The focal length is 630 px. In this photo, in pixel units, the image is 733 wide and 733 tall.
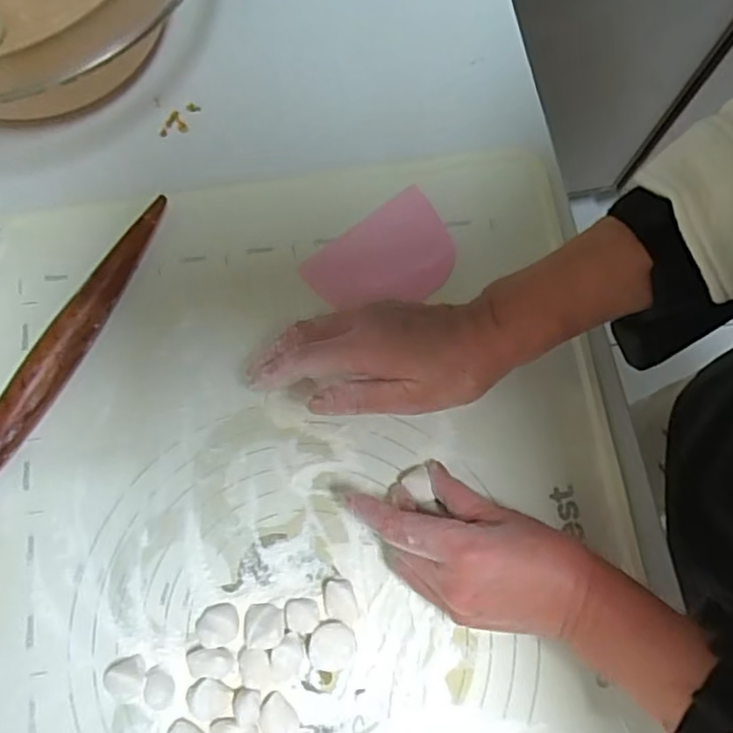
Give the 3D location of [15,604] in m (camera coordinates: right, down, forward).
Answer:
(-0.225, 0.153, 0.402)

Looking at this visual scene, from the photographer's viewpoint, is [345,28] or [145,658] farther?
[345,28]

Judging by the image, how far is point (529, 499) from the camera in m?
0.423

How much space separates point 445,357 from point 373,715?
0.231 metres

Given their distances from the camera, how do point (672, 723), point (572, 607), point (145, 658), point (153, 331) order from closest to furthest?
point (672, 723) → point (572, 607) → point (145, 658) → point (153, 331)

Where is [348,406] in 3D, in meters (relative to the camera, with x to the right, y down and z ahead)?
(-0.010, 0.022, 0.352)

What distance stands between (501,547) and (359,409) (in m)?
0.109

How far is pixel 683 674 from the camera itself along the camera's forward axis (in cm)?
29.8

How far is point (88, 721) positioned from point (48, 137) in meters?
0.407

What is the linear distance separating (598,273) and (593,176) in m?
0.960

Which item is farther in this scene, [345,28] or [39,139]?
[345,28]

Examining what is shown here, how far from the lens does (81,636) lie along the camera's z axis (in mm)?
399

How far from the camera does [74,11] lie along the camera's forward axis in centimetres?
51.8

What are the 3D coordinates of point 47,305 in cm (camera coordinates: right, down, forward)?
(-23.0, -4.4, 45.2)

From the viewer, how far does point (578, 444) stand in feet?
1.430

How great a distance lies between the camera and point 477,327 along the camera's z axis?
0.349 metres

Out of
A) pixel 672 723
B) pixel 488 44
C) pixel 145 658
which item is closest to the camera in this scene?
pixel 672 723

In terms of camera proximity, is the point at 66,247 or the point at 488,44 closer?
the point at 66,247

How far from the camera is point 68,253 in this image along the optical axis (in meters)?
0.458

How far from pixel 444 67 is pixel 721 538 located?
1.505 feet

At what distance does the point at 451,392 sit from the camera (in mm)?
354

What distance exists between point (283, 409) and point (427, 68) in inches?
11.92

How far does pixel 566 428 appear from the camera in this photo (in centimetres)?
43.7
